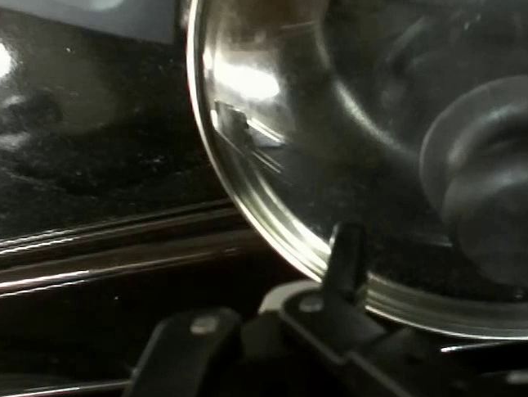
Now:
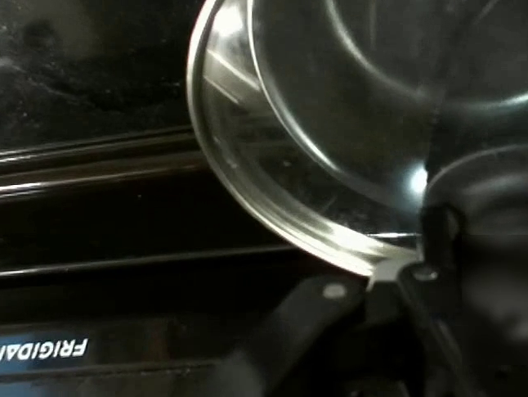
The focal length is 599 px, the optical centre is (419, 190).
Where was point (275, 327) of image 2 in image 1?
on the gripper
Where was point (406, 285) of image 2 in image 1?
on the gripper
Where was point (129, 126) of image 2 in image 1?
[107, 212]
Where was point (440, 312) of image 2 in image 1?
on the gripper
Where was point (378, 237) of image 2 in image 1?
out of view
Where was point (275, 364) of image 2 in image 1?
on the gripper
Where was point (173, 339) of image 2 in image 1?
out of view
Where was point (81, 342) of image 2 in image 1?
out of view
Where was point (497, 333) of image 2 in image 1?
on the gripper
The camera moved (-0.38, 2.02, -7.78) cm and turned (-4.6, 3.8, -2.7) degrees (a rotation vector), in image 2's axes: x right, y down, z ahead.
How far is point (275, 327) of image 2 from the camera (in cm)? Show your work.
Same point in image 1: it moves with the camera, so can't triangulate
Depth ≈ 10.8 cm
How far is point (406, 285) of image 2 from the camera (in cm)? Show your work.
Same point in image 1: it moves with the camera, so can't triangulate
Depth ≈ 12.4 cm
